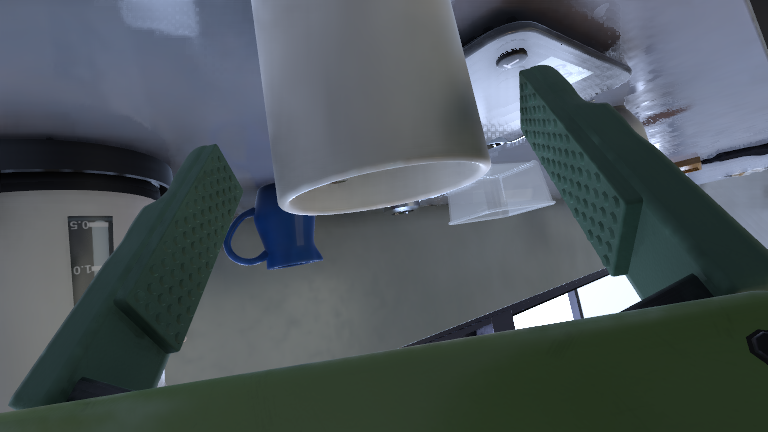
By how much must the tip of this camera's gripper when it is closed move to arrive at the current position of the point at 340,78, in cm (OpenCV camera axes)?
(-0.8, -1.3, -2.3)

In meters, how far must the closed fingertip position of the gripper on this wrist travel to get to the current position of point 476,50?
0.115

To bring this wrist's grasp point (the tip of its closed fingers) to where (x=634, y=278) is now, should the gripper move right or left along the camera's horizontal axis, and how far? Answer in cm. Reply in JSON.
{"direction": "right", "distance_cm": 5.9}

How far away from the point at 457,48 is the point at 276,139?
0.226ft

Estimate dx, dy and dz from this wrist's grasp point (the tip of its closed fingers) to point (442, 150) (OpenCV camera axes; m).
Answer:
(0.023, 0.009, -0.023)

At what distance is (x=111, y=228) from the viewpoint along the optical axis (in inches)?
11.58

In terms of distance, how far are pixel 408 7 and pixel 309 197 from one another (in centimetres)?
8.3

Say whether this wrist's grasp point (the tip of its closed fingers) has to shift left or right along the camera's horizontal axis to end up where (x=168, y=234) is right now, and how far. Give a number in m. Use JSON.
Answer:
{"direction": "left", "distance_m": 0.052}

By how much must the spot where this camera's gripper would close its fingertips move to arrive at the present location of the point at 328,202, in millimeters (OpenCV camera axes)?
(-19, 22, 38)

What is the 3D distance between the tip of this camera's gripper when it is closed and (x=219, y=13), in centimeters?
9.9

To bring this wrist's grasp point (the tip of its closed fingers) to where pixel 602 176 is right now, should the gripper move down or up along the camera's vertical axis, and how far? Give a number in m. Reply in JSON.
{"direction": "down", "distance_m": 0.020}

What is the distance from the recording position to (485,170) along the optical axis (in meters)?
0.149

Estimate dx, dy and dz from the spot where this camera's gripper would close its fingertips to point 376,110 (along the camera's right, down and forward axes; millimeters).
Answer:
(3, -3, -25)

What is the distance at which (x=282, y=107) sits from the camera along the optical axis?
13.2cm

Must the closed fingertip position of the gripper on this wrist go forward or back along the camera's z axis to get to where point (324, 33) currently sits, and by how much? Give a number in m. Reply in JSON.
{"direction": "back", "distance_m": 0.020}

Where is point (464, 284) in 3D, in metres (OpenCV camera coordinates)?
(0.195, 0.166, 0.984)

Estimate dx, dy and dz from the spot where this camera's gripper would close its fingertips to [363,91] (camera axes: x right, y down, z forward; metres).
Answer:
(-0.001, -0.009, -0.024)

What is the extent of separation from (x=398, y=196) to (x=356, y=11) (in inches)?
3.44

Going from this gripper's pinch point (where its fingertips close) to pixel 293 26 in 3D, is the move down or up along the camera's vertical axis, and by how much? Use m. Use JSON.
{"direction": "up", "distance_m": 0.032}

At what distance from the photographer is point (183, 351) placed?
551mm
